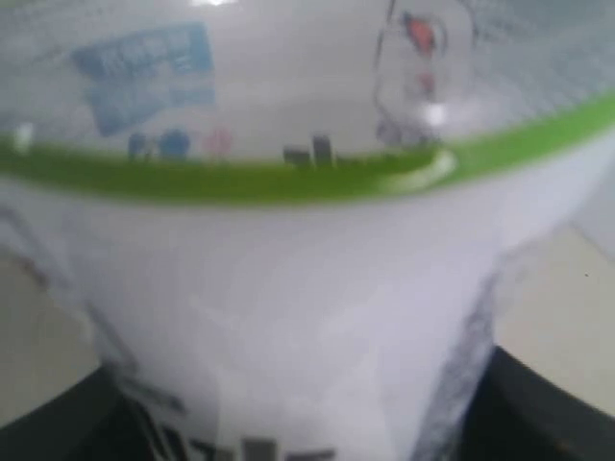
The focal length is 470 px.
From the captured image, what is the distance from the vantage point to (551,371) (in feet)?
0.738

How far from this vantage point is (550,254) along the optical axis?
28.2 cm

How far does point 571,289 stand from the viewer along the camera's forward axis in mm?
268

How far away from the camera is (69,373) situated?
6.38 inches

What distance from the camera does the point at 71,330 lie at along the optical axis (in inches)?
6.78

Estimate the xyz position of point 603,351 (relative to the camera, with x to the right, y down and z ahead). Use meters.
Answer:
(0.151, 0.070, 0.243)

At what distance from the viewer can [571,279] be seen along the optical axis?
10.76 inches

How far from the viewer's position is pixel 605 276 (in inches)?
11.23

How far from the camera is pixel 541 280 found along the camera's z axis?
26.5 centimetres

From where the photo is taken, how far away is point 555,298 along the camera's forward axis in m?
0.259
